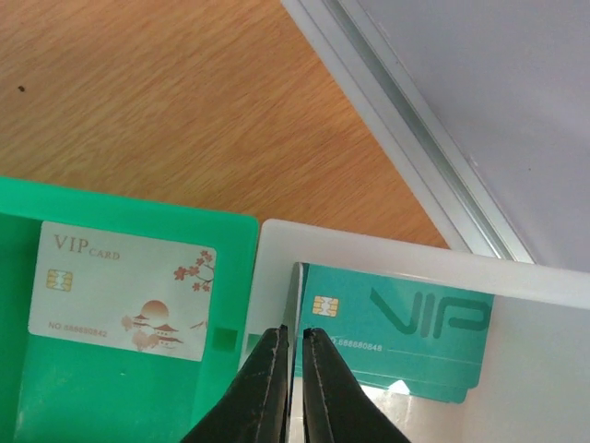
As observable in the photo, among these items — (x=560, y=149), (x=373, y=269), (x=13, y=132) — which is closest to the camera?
(x=373, y=269)

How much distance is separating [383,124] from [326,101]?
3.5 centimetres

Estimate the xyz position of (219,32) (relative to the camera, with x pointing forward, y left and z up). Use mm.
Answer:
(175, 35, 90)

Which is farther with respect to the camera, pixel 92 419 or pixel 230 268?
pixel 92 419

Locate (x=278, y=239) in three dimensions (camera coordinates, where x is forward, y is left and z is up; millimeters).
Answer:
(99, 4, -6)

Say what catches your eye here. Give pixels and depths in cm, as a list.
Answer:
- pale VIP card [120, 291]: 16.4 cm
- thin pale grey card [296, 295]: 9.9 cm
- teal VIP card [406, 323]: 16.3 cm
- white tray [277, 249]: 9.9 cm

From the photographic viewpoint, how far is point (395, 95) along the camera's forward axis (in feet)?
0.69

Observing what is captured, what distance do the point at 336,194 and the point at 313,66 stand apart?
0.06 meters

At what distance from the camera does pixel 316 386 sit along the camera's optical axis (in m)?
0.07

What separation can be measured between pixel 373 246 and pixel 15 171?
0.590 ft

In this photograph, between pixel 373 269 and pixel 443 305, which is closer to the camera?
pixel 373 269

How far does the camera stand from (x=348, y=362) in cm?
16.5

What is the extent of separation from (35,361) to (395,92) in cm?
23.8

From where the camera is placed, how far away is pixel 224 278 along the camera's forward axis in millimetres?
100

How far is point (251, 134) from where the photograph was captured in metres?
0.18

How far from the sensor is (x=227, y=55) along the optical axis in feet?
0.58

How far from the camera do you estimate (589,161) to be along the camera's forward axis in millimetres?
138

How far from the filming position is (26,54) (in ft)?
0.58
